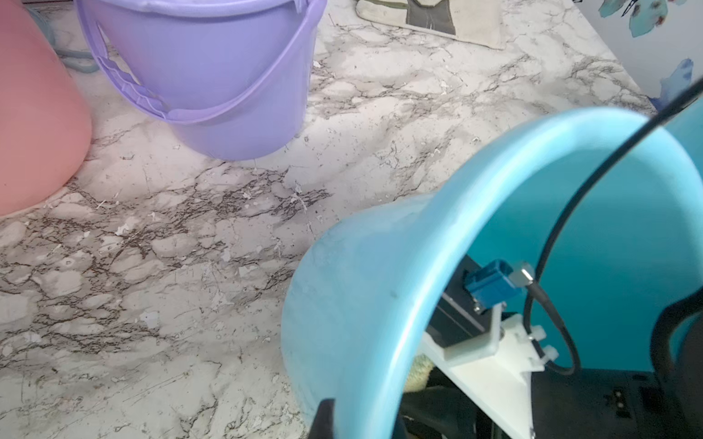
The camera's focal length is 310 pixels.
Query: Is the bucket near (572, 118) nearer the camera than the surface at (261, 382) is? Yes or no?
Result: yes
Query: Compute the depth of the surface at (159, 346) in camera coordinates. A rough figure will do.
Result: Close to 25 cm.
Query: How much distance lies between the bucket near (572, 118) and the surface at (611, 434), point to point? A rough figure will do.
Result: 13 cm
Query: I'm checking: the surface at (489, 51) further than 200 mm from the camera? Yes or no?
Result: yes
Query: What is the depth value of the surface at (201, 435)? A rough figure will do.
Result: Its depth is about 23 cm.
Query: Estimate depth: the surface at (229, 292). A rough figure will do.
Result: 28 cm.
